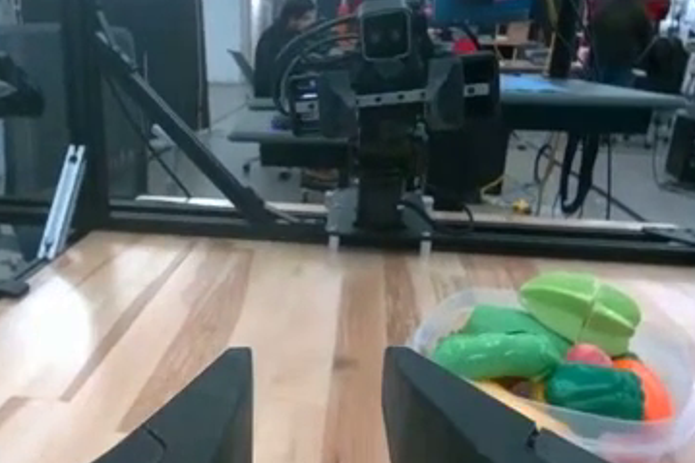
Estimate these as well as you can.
Q: Tell me which is closer to the gripper: the green pepper at (591, 388) or the green toy vegetable at (570, 299).
A: The green pepper
